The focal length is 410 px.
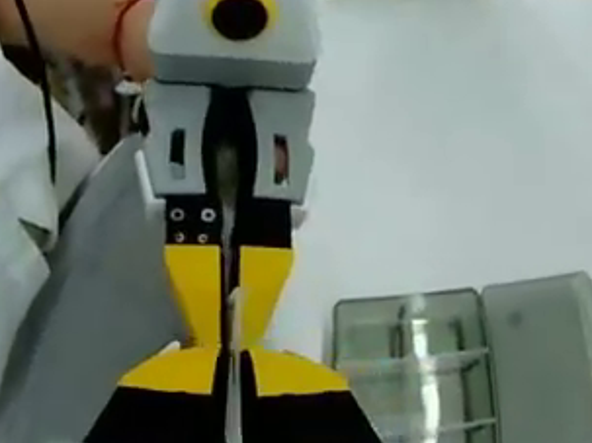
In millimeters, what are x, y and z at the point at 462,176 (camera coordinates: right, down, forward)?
(181, -43, 421)

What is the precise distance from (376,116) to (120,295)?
36.1 centimetres

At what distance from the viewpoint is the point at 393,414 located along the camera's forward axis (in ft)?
0.966

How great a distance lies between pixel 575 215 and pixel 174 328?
0.408m

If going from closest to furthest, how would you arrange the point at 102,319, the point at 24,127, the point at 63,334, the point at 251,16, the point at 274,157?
the point at 251,16 → the point at 274,157 → the point at 24,127 → the point at 63,334 → the point at 102,319

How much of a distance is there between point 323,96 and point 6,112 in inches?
15.96

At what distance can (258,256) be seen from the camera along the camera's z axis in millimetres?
166

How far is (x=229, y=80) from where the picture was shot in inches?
7.06

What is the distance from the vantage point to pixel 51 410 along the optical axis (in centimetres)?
21.6

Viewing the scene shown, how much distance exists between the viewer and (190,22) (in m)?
0.148

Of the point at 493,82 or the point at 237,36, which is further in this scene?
the point at 493,82

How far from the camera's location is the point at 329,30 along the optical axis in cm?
63.1

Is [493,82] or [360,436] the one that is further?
[493,82]

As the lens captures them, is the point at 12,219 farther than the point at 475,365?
No

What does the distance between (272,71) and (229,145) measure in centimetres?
4.4

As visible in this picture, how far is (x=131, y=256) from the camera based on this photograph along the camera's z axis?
0.985 feet

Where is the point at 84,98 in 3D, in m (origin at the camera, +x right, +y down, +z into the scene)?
(-0.548, -0.314, 0.943)

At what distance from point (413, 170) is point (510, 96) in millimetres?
199

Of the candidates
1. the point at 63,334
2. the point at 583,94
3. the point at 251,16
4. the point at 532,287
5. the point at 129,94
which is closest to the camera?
the point at 251,16

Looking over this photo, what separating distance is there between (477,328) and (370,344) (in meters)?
0.089

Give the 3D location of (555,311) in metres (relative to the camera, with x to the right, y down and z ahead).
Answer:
(0.221, 0.082, 0.295)

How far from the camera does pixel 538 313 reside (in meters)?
0.297

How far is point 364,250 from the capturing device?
15.23 inches
